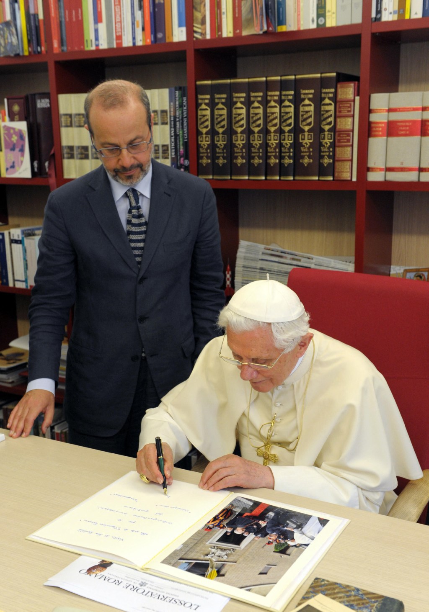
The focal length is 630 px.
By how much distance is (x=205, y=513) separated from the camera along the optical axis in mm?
1255

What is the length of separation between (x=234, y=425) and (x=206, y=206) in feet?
2.60

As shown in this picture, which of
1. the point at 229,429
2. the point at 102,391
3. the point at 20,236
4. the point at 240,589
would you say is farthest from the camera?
the point at 20,236

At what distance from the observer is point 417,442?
1732mm

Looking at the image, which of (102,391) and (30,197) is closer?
(102,391)

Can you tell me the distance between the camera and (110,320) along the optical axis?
208 centimetres

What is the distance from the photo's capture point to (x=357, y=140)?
2291 millimetres

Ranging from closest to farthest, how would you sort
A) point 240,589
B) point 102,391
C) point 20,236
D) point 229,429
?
1. point 240,589
2. point 229,429
3. point 102,391
4. point 20,236

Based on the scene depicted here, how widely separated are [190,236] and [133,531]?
1125 millimetres

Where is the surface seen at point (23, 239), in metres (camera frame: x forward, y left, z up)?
(3.20, 0.97, 0.34)

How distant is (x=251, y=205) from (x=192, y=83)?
631 mm

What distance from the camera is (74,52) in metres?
2.76

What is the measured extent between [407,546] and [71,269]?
4.49ft

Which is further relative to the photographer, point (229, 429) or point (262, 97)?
point (262, 97)

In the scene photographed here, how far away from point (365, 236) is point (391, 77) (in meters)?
0.62

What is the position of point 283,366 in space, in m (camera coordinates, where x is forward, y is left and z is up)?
(1.54, -0.17, -0.15)

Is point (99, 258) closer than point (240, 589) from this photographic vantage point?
No

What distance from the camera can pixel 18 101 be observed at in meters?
2.97

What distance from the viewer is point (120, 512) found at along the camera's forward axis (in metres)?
1.27

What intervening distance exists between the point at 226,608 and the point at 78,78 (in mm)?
2590

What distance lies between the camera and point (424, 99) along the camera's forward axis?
7.22 ft

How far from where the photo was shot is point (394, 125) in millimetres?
2234

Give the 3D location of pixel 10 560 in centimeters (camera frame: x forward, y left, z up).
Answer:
(114, 37, -46)
